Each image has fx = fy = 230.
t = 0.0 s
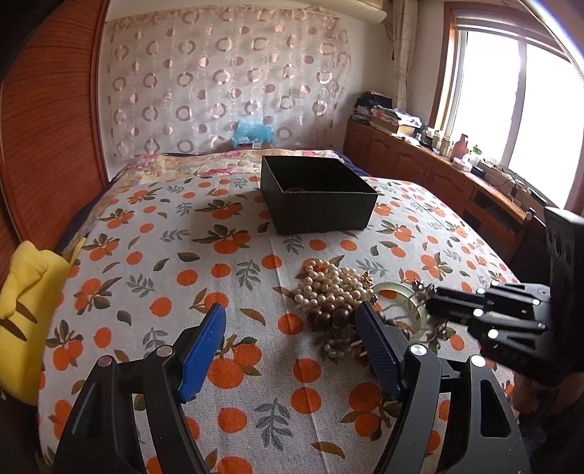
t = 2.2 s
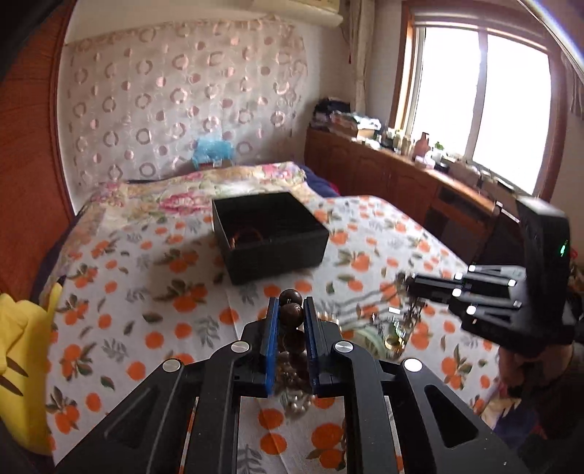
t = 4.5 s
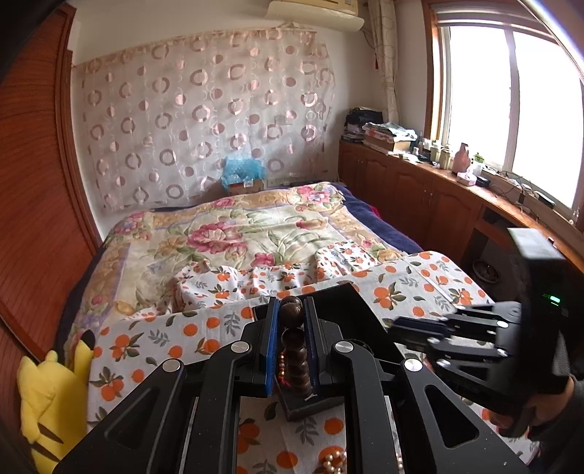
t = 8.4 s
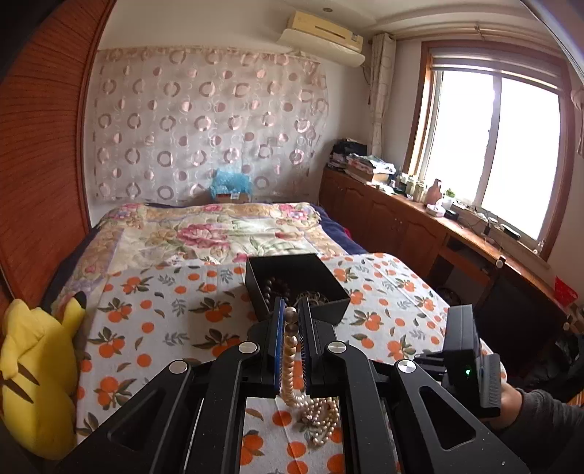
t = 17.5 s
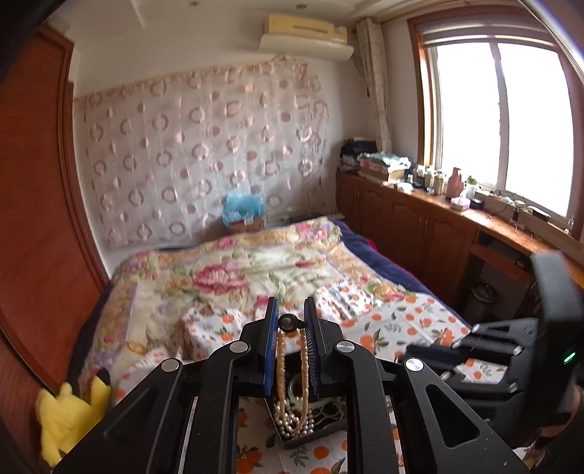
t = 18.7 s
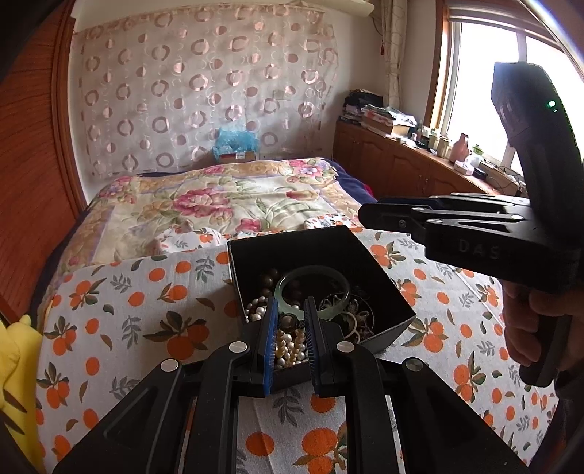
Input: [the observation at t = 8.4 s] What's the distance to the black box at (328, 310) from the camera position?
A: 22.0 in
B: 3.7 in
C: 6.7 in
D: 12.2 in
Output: D: 12.2 in
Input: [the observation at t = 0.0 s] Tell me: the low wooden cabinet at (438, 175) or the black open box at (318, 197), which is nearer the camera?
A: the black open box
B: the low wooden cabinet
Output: A: the black open box
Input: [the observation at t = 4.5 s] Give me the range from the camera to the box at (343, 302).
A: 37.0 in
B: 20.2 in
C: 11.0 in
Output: C: 11.0 in
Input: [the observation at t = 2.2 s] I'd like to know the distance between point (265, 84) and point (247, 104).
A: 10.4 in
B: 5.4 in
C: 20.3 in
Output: A: 10.4 in
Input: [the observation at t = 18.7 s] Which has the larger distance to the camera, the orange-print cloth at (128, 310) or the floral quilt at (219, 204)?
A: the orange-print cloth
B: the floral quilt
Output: B: the floral quilt
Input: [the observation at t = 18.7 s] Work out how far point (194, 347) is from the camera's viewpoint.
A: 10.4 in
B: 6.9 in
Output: B: 6.9 in
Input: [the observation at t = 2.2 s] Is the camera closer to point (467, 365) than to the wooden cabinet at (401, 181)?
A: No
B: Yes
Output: B: Yes
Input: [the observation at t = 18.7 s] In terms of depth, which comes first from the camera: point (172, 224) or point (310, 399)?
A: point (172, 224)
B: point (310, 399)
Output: B: point (310, 399)
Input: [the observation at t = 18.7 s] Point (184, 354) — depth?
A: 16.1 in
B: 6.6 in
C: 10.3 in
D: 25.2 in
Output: B: 6.6 in
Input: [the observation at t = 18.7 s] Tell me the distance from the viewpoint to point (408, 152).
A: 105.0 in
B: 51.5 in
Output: B: 51.5 in
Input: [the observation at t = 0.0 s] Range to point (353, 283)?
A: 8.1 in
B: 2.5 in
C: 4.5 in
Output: A: 8.1 in
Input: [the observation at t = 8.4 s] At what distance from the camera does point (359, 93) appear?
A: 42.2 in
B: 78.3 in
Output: B: 78.3 in
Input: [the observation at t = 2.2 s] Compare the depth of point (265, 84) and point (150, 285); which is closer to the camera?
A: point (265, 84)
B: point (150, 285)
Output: B: point (150, 285)
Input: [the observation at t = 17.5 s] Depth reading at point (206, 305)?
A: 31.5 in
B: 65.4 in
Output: A: 31.5 in
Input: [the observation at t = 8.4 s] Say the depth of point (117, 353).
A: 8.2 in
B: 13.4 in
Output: A: 8.2 in
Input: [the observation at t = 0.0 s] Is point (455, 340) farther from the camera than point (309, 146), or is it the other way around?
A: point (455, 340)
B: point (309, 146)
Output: B: point (309, 146)
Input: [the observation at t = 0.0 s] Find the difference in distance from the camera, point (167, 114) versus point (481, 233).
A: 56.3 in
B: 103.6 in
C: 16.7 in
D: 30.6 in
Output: C: 16.7 in
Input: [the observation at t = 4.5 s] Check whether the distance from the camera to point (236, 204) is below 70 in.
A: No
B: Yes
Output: B: Yes
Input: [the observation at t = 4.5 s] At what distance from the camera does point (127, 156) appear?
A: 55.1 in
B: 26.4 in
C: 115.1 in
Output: A: 55.1 in
